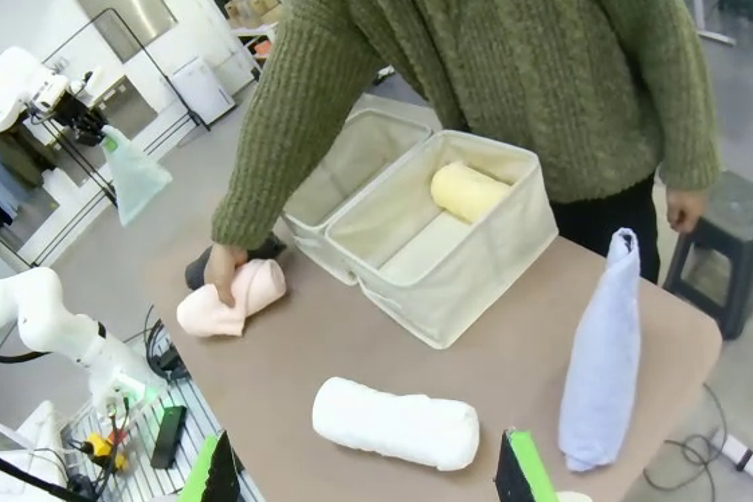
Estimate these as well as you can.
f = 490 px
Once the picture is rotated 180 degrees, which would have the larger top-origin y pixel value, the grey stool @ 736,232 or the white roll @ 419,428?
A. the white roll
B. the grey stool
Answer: B. the grey stool
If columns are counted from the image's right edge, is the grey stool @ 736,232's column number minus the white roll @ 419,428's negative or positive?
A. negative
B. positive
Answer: A. negative
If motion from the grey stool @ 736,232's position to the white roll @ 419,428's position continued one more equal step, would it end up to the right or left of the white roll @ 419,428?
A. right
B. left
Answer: B. left
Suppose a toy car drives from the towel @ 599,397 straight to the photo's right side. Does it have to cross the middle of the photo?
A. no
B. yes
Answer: A. no
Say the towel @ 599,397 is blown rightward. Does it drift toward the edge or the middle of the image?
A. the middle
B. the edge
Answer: B. the edge
